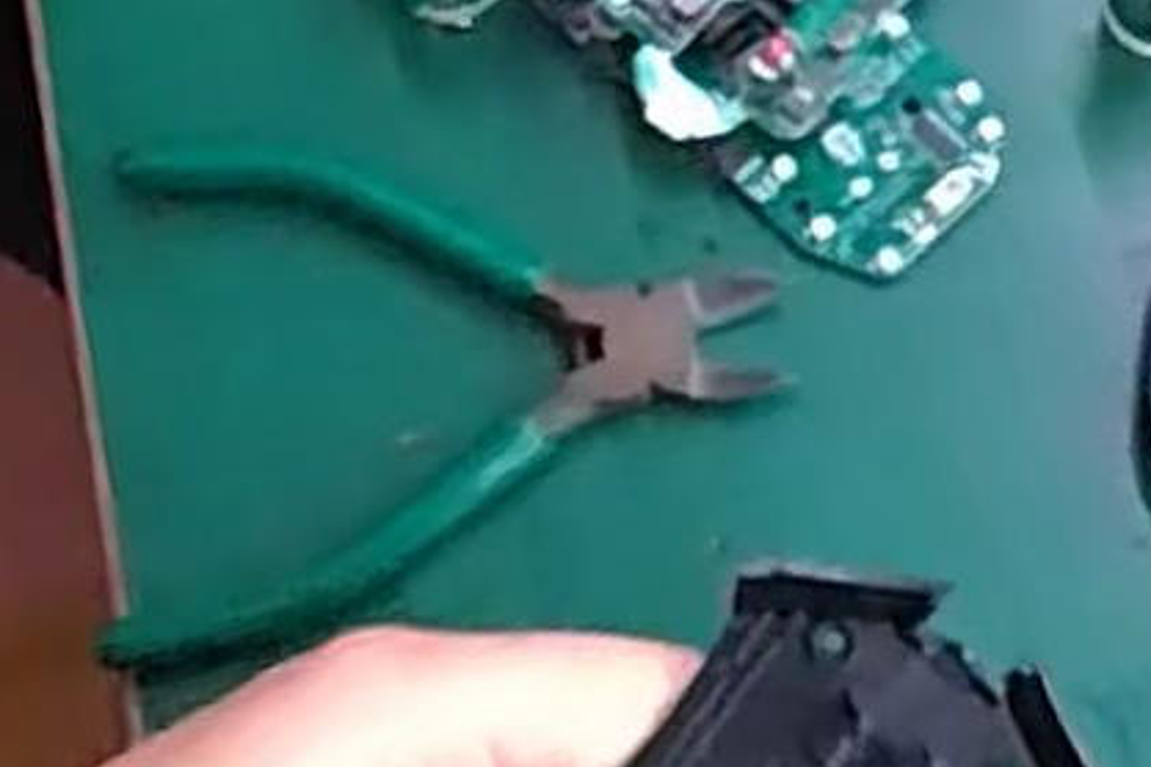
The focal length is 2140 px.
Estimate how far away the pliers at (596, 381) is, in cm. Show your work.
Opposite edges: (104, 660), (775, 286)
Real size across the view ≈ 13.6 cm
Apparent size = √((775 - 104)² + (660 - 286)²) = 768 px
Depth = focal length · real size / apparent size = 2140 · 13.6 / 768 = 37.9 cm
